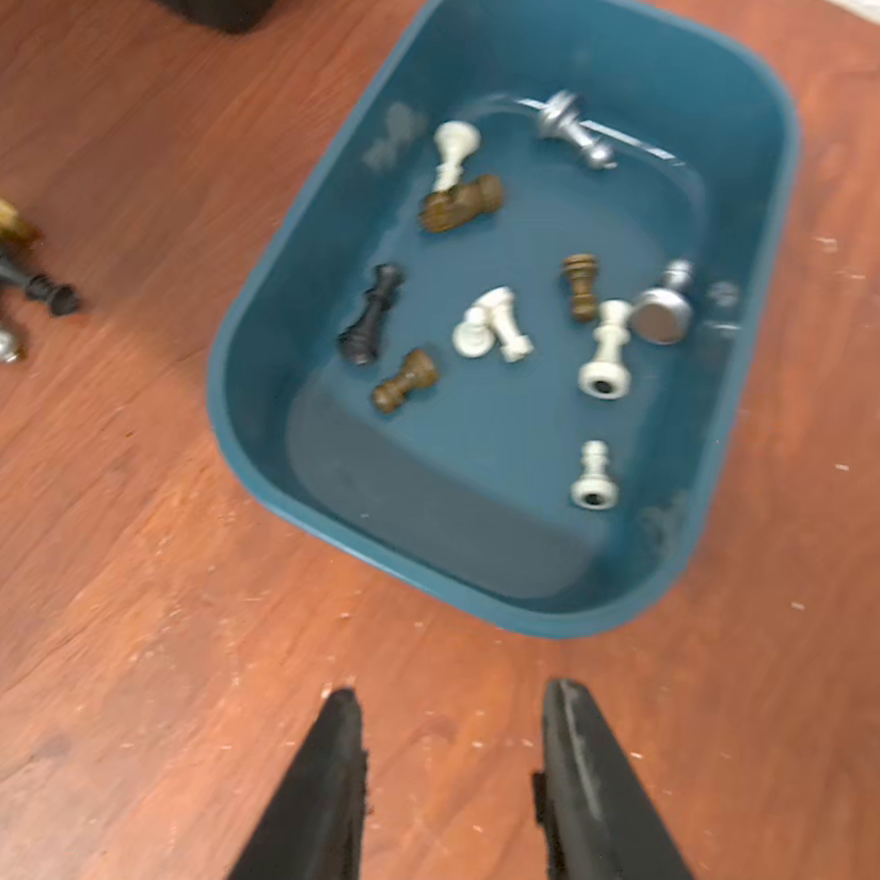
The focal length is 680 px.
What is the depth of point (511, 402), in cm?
28.3
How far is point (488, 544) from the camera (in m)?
0.259
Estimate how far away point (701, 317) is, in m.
0.278
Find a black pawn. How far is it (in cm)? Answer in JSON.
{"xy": [358, 343], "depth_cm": 28.0}
